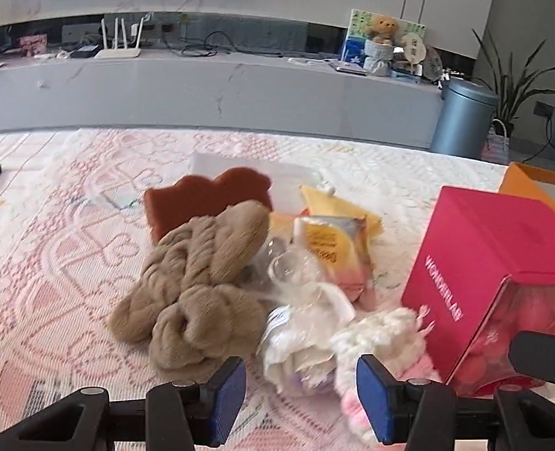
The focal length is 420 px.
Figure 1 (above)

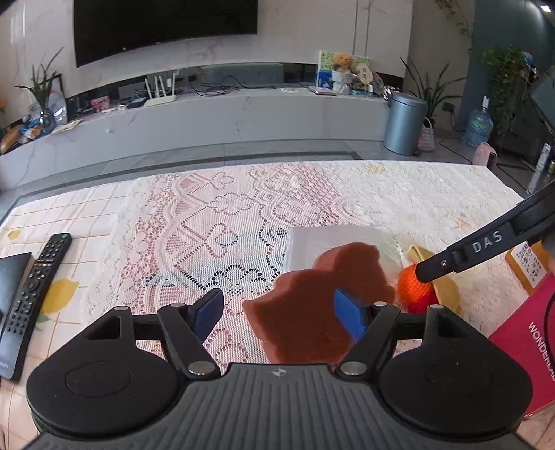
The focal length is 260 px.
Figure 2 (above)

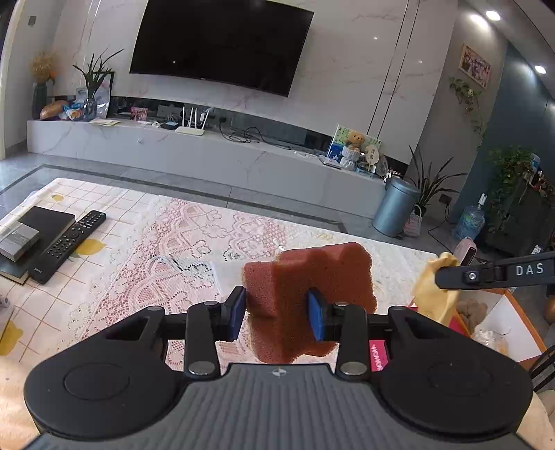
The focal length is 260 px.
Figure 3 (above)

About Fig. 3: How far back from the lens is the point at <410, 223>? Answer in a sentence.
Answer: It's about 1761 millimetres away.
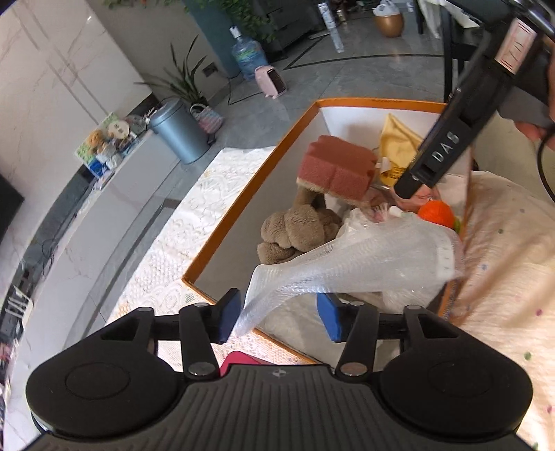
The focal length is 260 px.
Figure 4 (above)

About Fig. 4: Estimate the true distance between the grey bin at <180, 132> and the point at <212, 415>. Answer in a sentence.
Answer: My estimate is 1550 millimetres.
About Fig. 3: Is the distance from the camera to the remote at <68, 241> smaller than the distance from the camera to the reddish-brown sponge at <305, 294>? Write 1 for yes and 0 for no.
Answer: 0
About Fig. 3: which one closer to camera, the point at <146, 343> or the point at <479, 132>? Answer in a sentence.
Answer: That would be the point at <146, 343>.
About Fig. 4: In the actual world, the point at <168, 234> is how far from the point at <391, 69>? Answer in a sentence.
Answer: They're about 1562 millimetres apart.
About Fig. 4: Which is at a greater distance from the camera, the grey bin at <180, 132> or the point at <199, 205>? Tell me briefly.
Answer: the grey bin at <180, 132>
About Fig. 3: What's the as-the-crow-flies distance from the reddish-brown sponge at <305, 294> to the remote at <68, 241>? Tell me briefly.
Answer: Estimated: 433 millimetres.
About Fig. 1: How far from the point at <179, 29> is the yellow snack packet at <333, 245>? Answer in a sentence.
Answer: The distance is about 1776 millimetres.
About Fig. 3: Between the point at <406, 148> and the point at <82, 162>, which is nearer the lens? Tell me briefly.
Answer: The point at <82, 162>.
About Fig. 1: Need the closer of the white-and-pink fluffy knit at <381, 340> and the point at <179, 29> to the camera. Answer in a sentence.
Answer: The white-and-pink fluffy knit at <381, 340> is nearer.
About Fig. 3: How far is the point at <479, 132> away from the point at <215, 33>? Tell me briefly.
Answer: Around 2431 millimetres.
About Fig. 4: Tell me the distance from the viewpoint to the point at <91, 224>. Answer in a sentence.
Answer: It's 1208 millimetres away.
